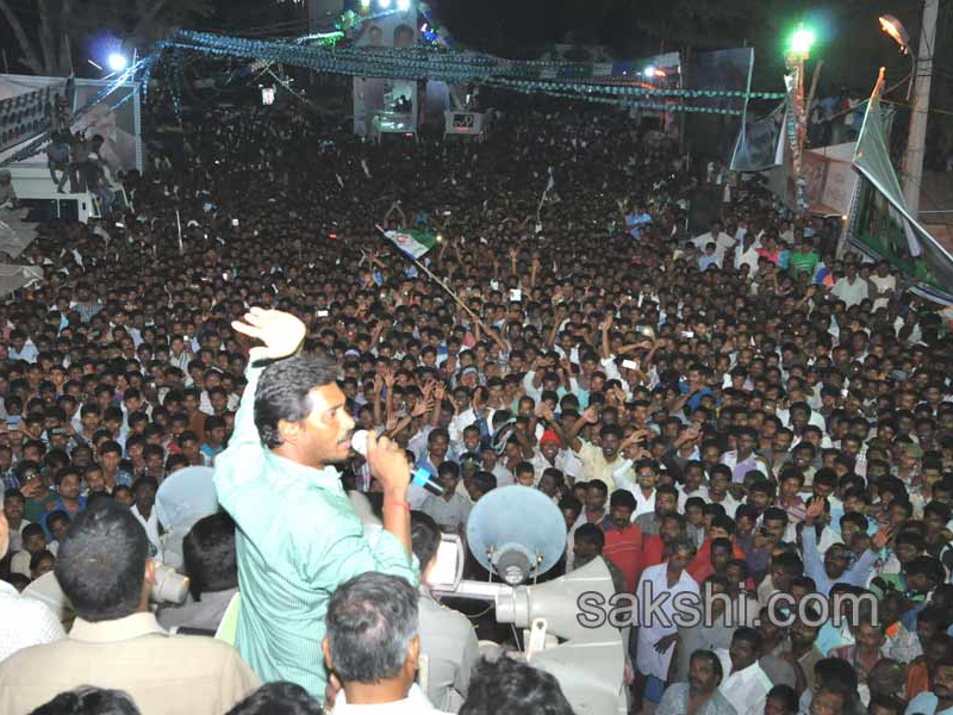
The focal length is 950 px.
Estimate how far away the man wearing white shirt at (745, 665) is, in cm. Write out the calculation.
Edges: (756, 630), (737, 714)
Actual size ~ 35.6 cm
Size in the image = sqrt((756 - 737)**2 + (714 - 630)**2) = 86 px
Depth = focal length * actual size / size in the image = 950 * 35.6 / 86 = 393.3 cm
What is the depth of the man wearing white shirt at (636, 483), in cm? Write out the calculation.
Edges: (638, 459), (638, 515)
Actual size ~ 31.4 cm
Size in the image = 515 - 459 = 56 px
Depth = focal length * actual size / size in the image = 950 * 31.4 / 56 = 532.7 cm
